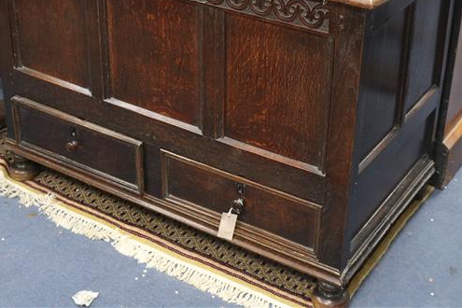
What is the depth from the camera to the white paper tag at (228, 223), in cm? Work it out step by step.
Edges: (230, 208), (223, 239)
Real size parallel to the image plane ≈ 7.6 cm
Size in the image = √((230 − 223)² + (239 − 208)²) = 32 px
Focal length ≈ 820 px
Distance = focal length × real size ÷ size in the image = 820 × 7.6 ÷ 32 = 194.8 cm
